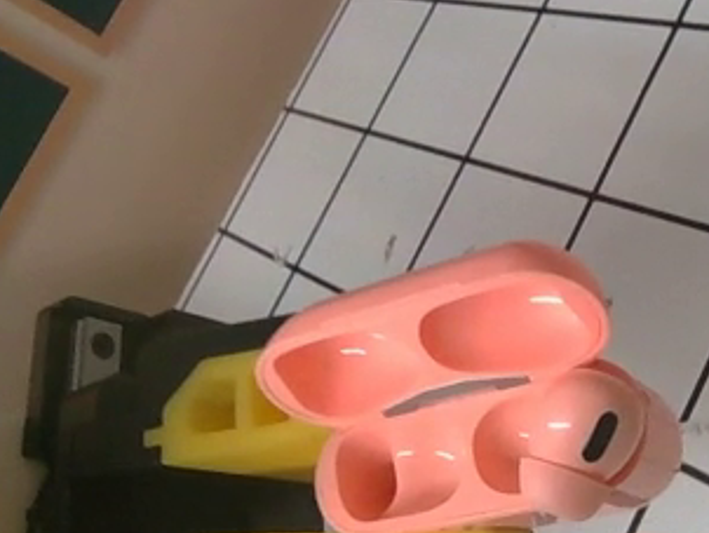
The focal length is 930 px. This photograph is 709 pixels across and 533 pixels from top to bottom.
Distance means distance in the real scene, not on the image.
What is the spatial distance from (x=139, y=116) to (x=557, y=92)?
1.137 feet

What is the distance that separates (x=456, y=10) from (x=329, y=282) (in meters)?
0.194

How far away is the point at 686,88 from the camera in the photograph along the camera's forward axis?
43.6 centimetres

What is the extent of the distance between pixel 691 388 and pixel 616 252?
82 mm

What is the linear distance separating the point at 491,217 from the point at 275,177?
21.4 centimetres

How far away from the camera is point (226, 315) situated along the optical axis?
0.645 metres

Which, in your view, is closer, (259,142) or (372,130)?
(372,130)

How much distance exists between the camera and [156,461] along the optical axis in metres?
0.178

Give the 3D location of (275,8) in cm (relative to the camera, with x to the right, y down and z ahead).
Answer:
(-6.1, -20.5, 75.0)

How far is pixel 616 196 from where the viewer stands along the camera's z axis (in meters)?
0.443

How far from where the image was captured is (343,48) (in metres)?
0.671

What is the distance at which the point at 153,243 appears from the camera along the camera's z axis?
2.444ft

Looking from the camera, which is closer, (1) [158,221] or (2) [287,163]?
(2) [287,163]

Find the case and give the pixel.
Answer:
(440, 405)

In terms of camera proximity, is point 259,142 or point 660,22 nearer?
point 660,22

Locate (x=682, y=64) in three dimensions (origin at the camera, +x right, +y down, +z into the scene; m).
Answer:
(0.163, -0.101, 0.444)

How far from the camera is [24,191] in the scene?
27.23 inches

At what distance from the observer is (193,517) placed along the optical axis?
0.177 m
